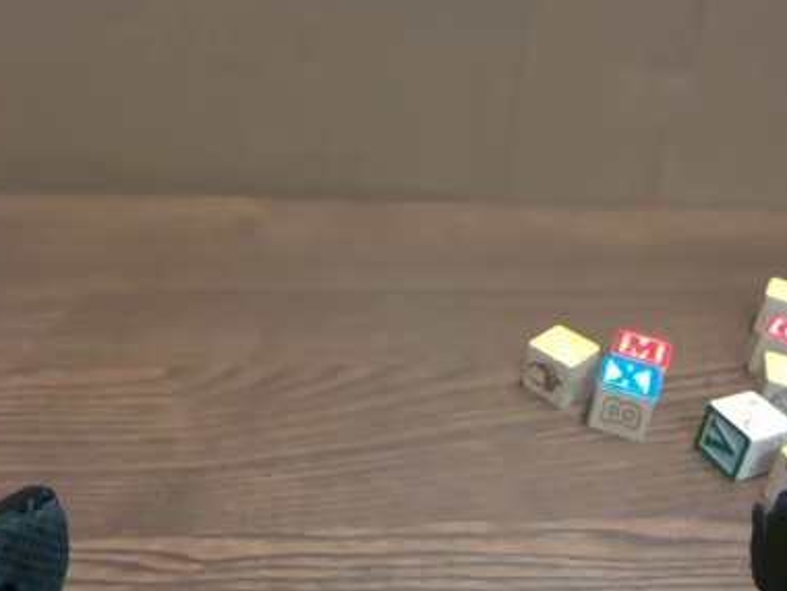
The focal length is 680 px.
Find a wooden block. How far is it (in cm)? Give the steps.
Location: (746, 430)
Endpoints: (716, 463), (768, 401)
Size in the image = √((768 - 716)² + (463 - 401)²) = 81 px
True size ≈ 4.1 cm
Distance from the camera = focal length × true size / size in the image = 680 × 4.1 / 81 = 34.4 cm
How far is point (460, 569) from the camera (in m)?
0.282
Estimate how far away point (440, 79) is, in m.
0.567
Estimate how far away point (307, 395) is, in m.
0.372
